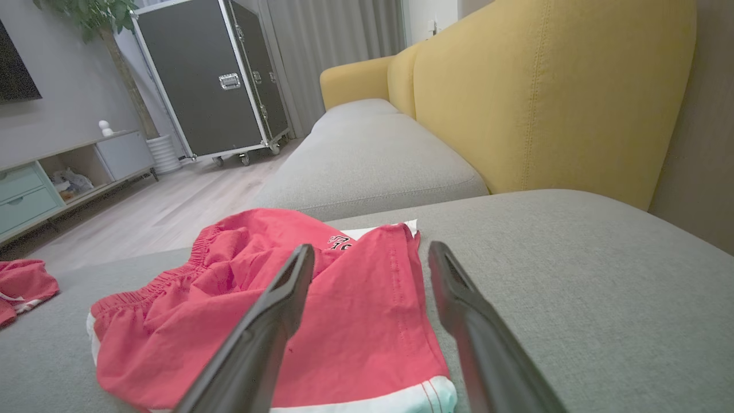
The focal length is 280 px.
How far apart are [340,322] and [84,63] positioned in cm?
360.1

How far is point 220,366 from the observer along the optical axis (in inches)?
2.38

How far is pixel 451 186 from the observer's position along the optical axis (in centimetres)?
58.3

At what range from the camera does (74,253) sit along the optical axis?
146.4 centimetres

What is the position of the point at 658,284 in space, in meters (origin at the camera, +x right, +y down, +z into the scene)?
(0.235, 0.044, 0.219)

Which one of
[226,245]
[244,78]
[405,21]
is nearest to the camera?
[226,245]

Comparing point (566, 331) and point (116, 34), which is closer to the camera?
point (566, 331)

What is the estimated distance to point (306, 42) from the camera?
3.06 m

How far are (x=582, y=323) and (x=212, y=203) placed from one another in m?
1.96

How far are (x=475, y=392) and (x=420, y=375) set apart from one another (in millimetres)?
119

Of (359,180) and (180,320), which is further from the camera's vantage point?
(359,180)

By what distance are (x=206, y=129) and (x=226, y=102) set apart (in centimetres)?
30.0

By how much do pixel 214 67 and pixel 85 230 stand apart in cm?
147.9

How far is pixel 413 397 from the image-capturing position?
160 mm

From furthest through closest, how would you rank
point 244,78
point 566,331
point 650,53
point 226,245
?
point 244,78 → point 650,53 → point 226,245 → point 566,331

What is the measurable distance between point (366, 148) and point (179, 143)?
3301 millimetres

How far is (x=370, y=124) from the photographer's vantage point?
1.17 metres

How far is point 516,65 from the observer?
48.4 cm

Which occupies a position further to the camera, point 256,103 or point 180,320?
point 256,103

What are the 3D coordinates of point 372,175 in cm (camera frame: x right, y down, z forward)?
(1.1, -12.3, 63.4)

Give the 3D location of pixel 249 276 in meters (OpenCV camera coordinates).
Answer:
(-0.105, 0.042, 0.251)

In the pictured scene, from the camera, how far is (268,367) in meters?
0.07

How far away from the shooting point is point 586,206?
35.8 centimetres
